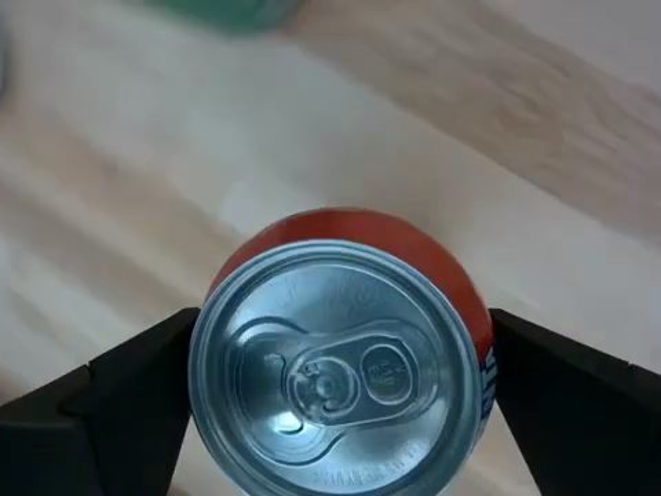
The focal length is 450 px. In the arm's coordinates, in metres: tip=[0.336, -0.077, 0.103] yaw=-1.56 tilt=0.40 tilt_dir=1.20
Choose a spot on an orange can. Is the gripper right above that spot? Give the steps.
Orange can: at (342, 361)
Where the gripper would land: (343, 330)
Error right in the image ≈ 0.007 m
Error up in the image ≈ 0.004 m
Image right, in the arm's axes = (cos(yaw), sin(yaw)) = (cos(-1.56), sin(-1.56)) = (0.011, -1.000)
Image up, in the arm's axes = (-sin(yaw), cos(yaw)) = (1.000, 0.011)
Move = error right · image right + error up · image up = 0.007 · (0.011, -1.000) + 0.004 · (1.000, 0.011) = (0.004, -0.007) m
Target = tip + move = (0.336, -0.077) + (0.004, -0.007) = (0.340, -0.084) m
Length of the move = √(0.004² + (-0.007)²) = 0.008 m
Lined up (within 0.02 m)? 0.008 < 0.02, so yes
